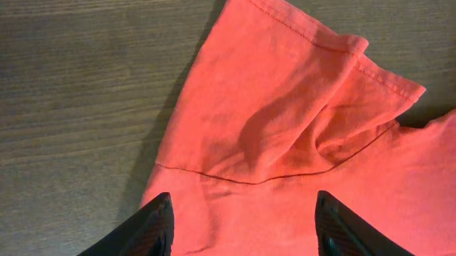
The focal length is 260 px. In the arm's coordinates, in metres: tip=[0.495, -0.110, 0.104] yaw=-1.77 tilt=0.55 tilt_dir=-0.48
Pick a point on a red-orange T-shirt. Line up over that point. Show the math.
Red-orange T-shirt: pixel (285, 132)
Going straight down, the gripper lands at: (220, 166)
Error right in the image ≈ 0.053 m
Error up in the image ≈ 0.028 m
Image right, in the arm's axes = (cos(yaw), sin(yaw)) = (cos(-1.77), sin(-1.77)) = (-0.198, -0.980)
Image up, in the arm's axes = (-sin(yaw), cos(yaw)) = (0.980, -0.198)
Move = error right · image right + error up · image up = 0.053 · (-0.198, -0.980) + 0.028 · (0.980, -0.198) = (0.017, -0.057) m
Goal = tip + move = (0.495, -0.110) + (0.017, -0.057) = (0.512, -0.167) m
Distance to move = √(0.017² + (-0.057)²) = 0.059 m
Already lined up (within 0.02 m)? 0.059 ≥ 0.02, so no
